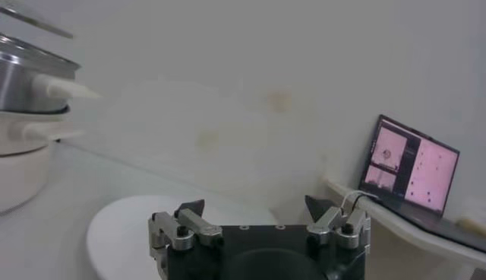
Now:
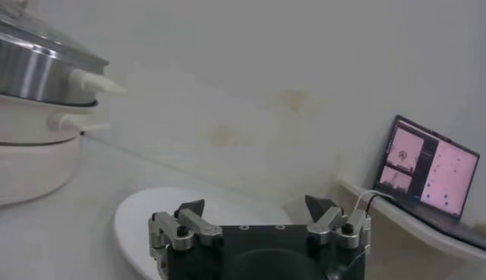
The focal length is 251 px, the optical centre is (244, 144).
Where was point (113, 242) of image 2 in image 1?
[86, 256]
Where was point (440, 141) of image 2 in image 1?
[422, 139]
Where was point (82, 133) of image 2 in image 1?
[58, 140]
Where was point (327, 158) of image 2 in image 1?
[312, 159]
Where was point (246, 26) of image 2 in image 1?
[227, 27]
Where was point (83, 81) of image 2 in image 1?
[49, 87]
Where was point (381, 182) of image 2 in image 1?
[366, 181]
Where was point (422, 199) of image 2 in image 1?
[406, 197]
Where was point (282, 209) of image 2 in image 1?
[269, 212]
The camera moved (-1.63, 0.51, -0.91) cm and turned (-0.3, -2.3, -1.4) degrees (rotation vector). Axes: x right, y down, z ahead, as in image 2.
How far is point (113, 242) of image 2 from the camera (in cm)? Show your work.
Match in image 1: (86, 256)
Lens distortion: small
Corrected for the turn = (86, 256) rotated by (0.3, 2.3, 1.4) degrees = (97, 248)
Parallax in x = 97 − 113 = -16 px
Pixels from centre = 97 − 244 = -147 px
Depth = (focal length × move right − pixels from centre × move ahead) ÷ parallax = (251 × (-1.63) − (-147) × (-0.91)) ÷ (-16) = (-409.13 − 133.77) ÷ (-16) = -542.9 ÷ (-16) = 33.9 cm
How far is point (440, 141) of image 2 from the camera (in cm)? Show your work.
Match in image 1: (422, 139)
Lens distortion: small
Corrected for the turn = (422, 139) rotated by (0.3, 2.3, 1.4) degrees = (438, 142)
Parallax in x = 438 − 440 = -2 px, too small to triangulate
Estimated depth ≈ 80.7 cm
